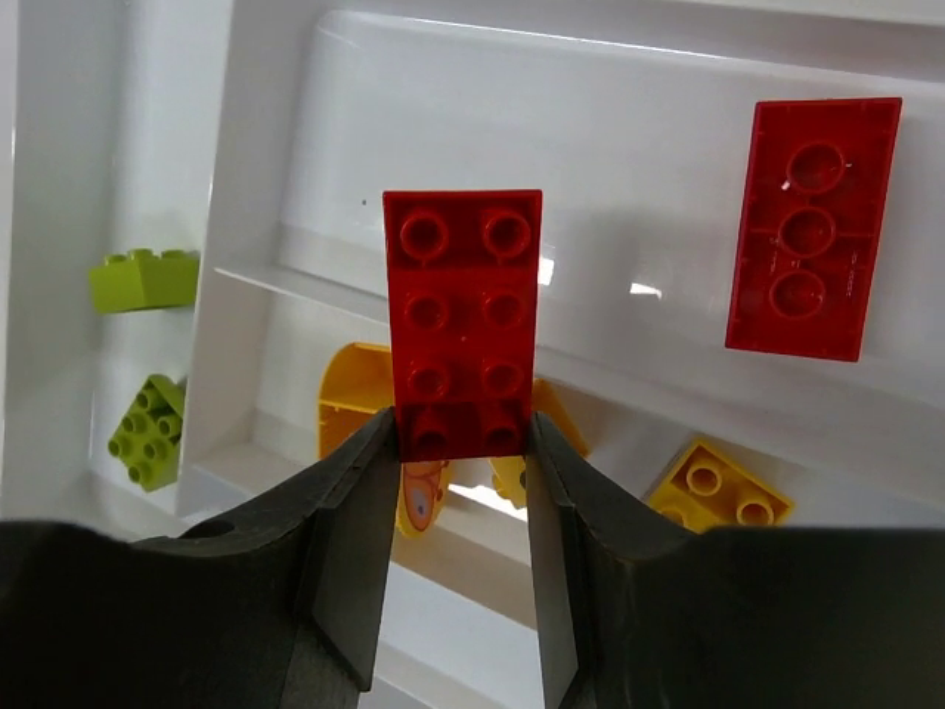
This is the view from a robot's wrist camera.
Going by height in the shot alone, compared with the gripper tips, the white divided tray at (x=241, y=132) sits higher.
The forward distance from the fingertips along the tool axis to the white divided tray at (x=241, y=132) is 10.9 cm.
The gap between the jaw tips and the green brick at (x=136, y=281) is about 16.4 cm.
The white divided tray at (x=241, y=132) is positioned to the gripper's left.
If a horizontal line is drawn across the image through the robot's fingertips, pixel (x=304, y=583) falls below it.
